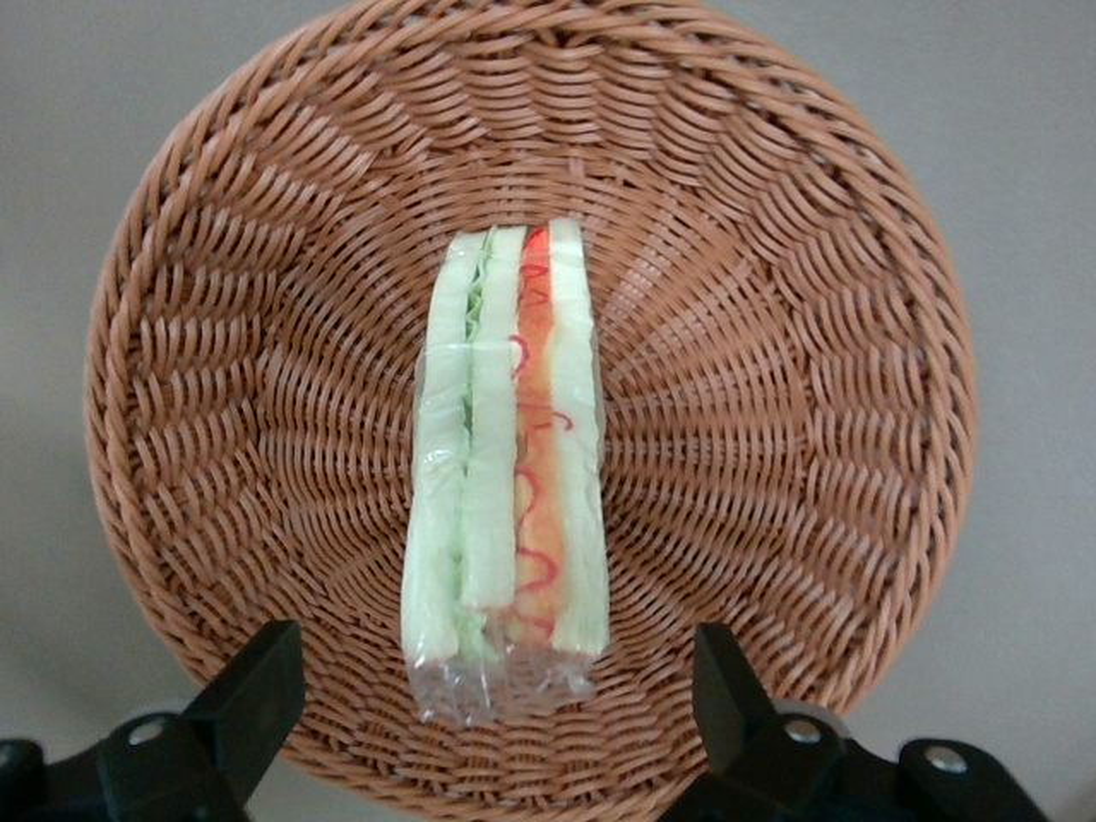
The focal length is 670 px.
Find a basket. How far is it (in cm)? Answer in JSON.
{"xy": [786, 428], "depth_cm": 25.4}
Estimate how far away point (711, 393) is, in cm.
25.4
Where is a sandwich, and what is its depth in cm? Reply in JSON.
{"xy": [506, 497], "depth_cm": 15.9}
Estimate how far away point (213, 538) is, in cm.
25.4
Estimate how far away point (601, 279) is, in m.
0.25
